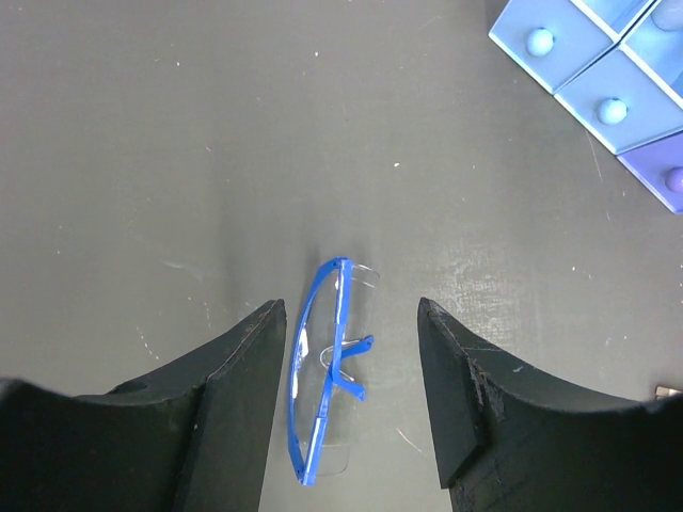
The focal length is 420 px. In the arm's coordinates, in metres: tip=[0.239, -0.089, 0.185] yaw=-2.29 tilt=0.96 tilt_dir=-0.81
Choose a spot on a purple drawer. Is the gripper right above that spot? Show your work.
Purple drawer: pixel (655, 162)
Spot straight below the gripper: (324, 300)
Offset right in the image ≈ 0.256 m
Offset up in the image ≈ 0.106 m
Image right, in the arm's axes = (cos(yaw), sin(yaw)) = (cos(-2.29), sin(-2.29)) = (-0.659, -0.752)
Image up, in the arm's axes = (-sin(yaw), cos(yaw)) = (0.752, -0.659)
Move = offset right * image right + offset up * image up = 0.256 * (-0.659, -0.752) + 0.106 * (0.752, -0.659) = (-0.089, -0.262) m
New position = tip + move = (0.239, -0.089) + (-0.089, -0.262) = (0.150, -0.351) m
Distance to move = sqrt((-0.089)^2 + (-0.262)^2) = 0.277 m
Lined up (within 0.02 m)? 0.277 >= 0.02, so no
